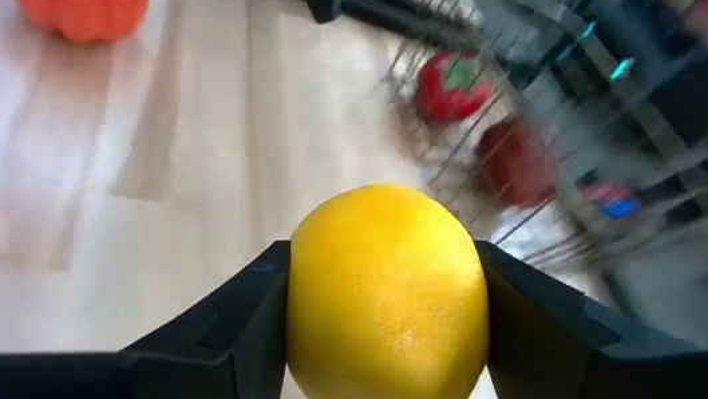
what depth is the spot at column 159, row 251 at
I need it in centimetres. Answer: 24.6
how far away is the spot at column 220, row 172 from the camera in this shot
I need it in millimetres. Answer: 295
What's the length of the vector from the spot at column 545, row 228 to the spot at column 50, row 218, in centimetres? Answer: 42.2
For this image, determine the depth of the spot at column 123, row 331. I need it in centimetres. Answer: 21.5
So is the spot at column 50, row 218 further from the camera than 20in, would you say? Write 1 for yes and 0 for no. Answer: 0
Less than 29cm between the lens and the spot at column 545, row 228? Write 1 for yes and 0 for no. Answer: 0
